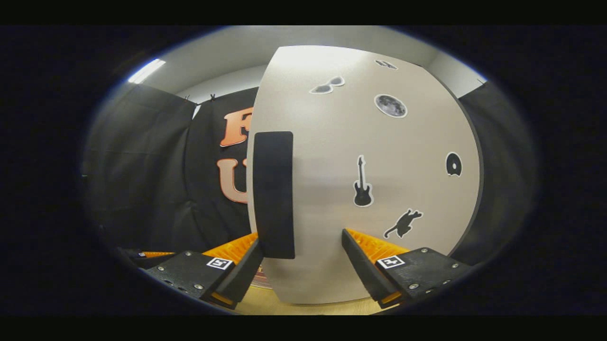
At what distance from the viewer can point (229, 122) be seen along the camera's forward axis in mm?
730

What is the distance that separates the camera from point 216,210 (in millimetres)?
797

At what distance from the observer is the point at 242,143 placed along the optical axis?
0.769 m

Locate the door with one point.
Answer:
(370,199)

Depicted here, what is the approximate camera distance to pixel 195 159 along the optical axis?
70.4 cm

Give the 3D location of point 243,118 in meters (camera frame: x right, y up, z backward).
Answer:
(-0.379, 0.447, -0.748)

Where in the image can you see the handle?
(273,194)

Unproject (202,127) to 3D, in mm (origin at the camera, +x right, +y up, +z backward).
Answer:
(-669, 408, -687)

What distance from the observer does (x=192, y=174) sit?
0.708 m

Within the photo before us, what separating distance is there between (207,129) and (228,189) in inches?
18.90

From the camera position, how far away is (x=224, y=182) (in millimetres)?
777

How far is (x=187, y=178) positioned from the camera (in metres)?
0.696

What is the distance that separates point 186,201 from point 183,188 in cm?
10.1

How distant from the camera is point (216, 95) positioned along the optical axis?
0.703m
